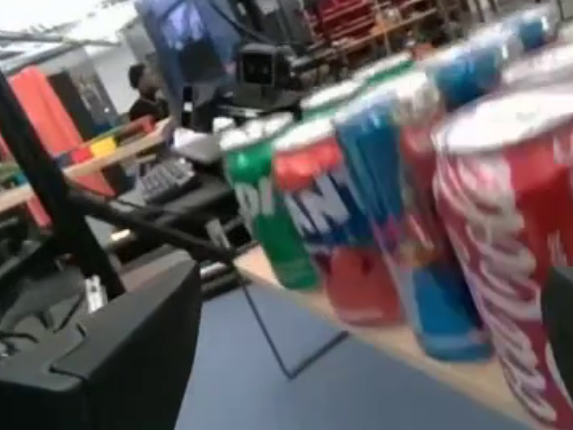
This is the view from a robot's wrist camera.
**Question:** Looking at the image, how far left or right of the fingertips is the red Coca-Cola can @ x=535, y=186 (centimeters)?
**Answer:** Right by 7.2 cm.

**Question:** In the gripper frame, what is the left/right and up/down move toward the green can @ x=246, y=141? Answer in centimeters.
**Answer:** Left by 9.0 cm; down by 7.1 cm.

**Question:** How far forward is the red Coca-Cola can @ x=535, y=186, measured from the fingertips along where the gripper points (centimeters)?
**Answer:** 9.9 cm.

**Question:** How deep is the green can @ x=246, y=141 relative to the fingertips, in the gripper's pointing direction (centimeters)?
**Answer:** 39.5 cm.

